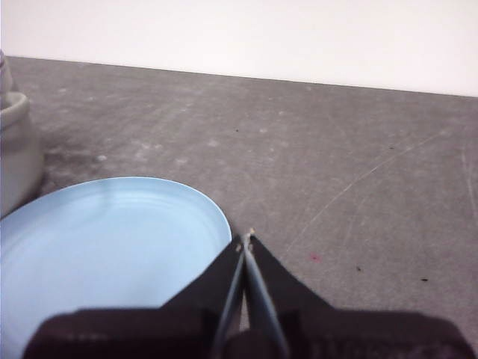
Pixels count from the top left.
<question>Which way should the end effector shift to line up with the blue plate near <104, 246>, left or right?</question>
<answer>Left.</answer>
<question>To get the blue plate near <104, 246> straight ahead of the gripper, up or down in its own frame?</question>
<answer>Down.</answer>
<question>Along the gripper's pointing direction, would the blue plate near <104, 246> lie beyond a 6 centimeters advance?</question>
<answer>Yes.</answer>
